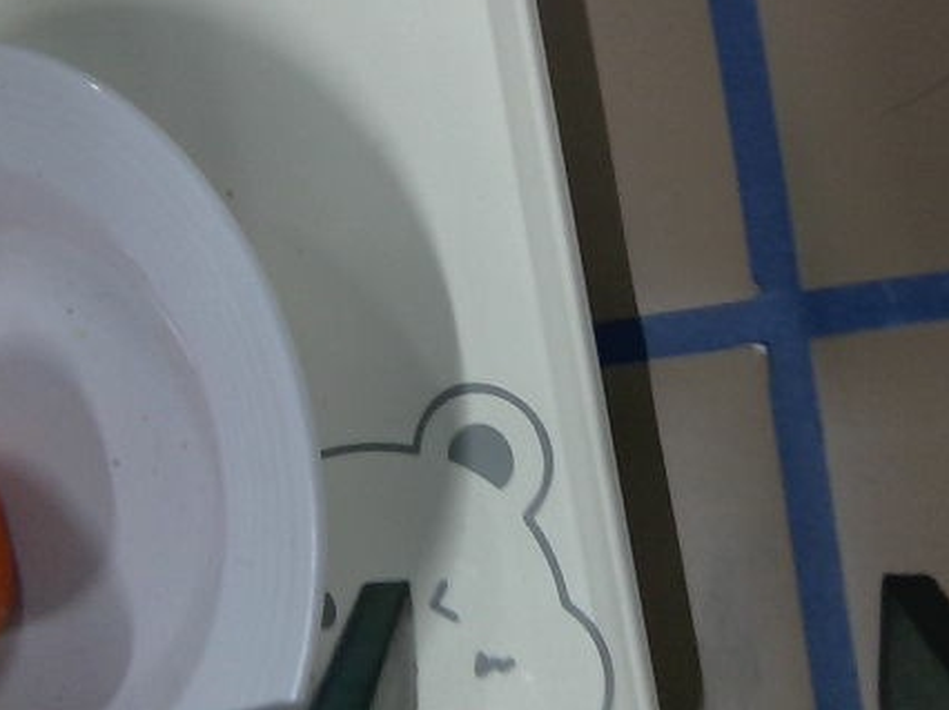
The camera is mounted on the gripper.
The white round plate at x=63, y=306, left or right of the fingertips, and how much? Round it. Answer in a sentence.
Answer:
Measured sideways from the fingers, the position of the white round plate is 14 centimetres left.
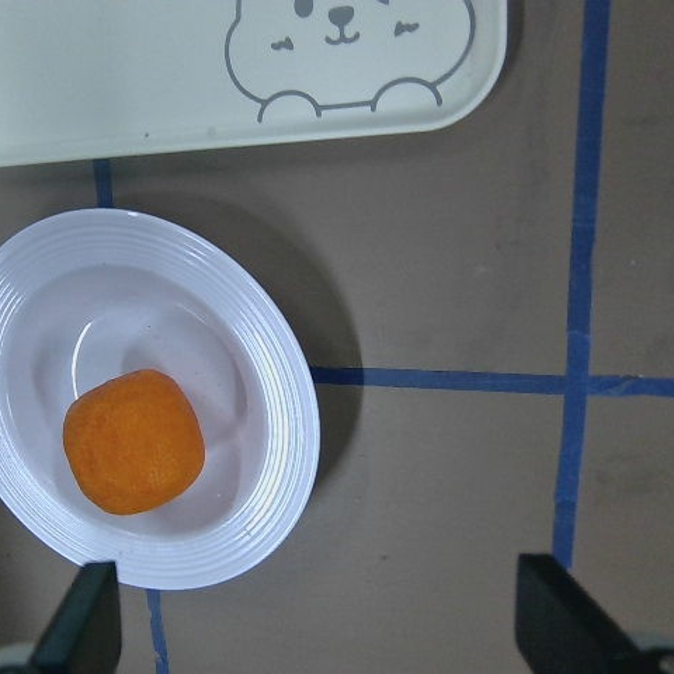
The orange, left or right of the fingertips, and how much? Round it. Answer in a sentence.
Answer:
Measured sideways from the fingers, the position of the orange is 8 centimetres left.
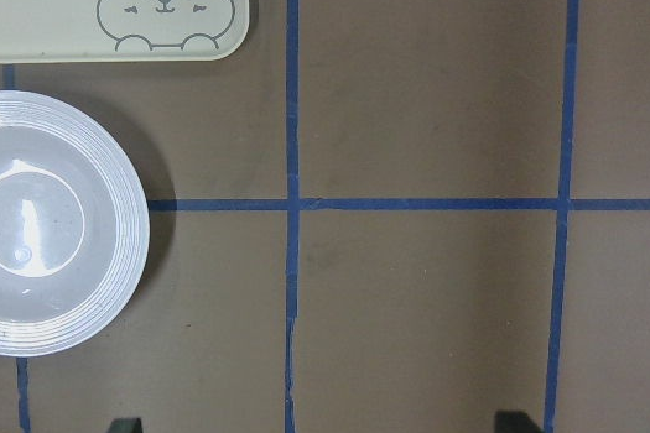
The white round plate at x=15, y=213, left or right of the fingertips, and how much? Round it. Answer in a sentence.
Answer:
Measured sideways from the fingers, the position of the white round plate is 24 centimetres left.
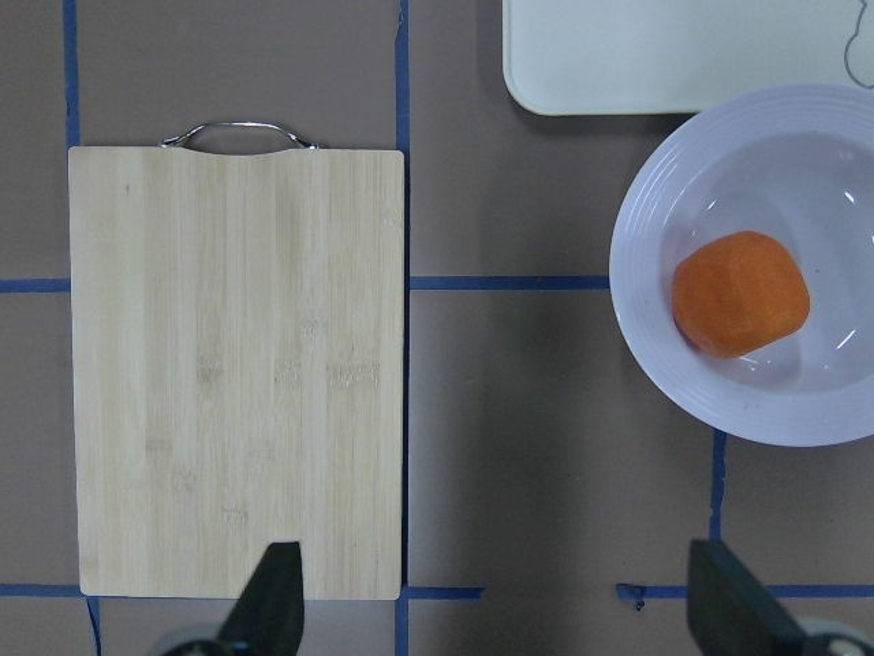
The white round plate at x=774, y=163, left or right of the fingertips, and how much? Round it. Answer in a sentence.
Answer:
Measured sideways from the fingers, the position of the white round plate is 22 centimetres right.
